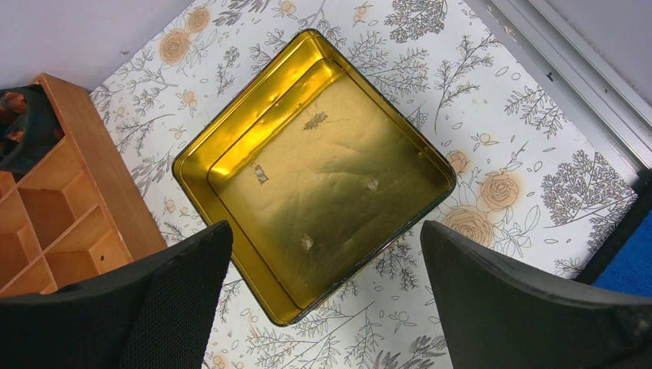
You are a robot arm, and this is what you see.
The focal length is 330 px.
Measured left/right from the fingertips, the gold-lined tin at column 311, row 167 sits 16 millimetres left.
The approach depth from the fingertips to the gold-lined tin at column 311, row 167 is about 125 millimetres.
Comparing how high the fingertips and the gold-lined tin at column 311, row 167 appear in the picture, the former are lower.
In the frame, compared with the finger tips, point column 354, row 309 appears lower.
